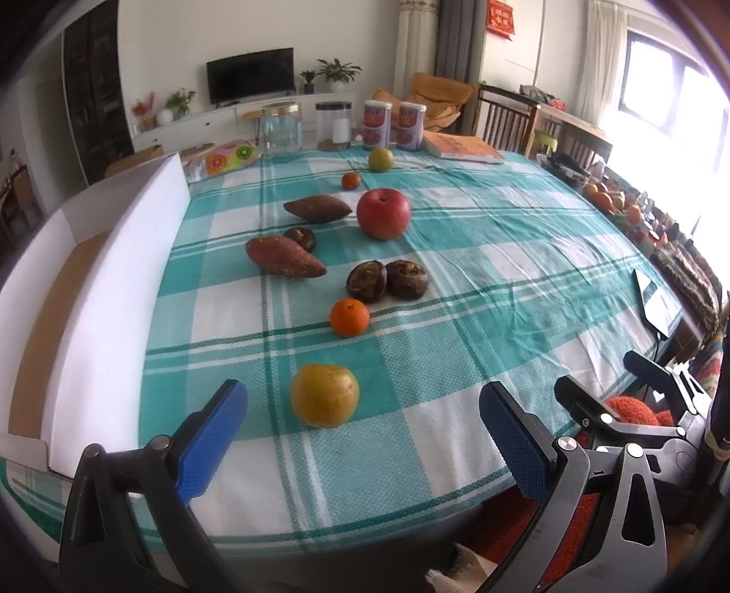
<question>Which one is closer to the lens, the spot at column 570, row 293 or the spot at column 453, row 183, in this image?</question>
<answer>spot at column 570, row 293</answer>
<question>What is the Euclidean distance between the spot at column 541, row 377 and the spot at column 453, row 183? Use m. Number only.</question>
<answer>0.407</answer>
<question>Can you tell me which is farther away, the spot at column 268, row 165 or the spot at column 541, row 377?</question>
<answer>spot at column 268, row 165</answer>
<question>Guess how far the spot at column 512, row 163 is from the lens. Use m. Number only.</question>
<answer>0.648</answer>
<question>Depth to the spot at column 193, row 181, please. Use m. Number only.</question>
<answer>0.473</answer>
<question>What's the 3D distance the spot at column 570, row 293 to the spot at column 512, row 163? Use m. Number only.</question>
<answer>0.537</answer>
